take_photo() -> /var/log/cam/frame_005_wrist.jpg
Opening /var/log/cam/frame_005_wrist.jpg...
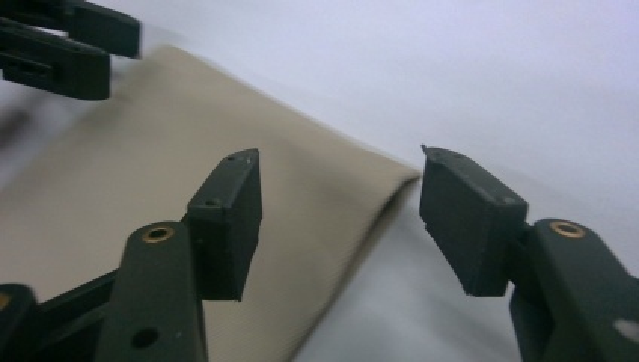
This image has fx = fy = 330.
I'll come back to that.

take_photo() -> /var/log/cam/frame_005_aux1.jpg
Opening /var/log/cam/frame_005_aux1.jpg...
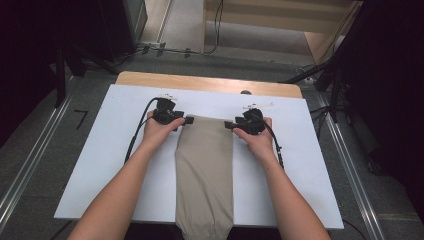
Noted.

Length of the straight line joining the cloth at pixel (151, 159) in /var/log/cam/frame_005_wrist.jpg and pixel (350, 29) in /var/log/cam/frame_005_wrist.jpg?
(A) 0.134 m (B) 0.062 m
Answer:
(A)
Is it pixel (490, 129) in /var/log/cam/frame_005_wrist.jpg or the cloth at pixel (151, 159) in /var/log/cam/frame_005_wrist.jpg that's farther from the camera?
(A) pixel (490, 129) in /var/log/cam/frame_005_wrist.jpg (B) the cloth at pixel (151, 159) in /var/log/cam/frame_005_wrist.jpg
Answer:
(B)
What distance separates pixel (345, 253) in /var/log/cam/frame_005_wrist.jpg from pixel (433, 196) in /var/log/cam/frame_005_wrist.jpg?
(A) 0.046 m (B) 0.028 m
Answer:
(A)
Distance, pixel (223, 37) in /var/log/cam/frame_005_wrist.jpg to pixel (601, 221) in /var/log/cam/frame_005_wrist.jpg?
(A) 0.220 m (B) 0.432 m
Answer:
(A)
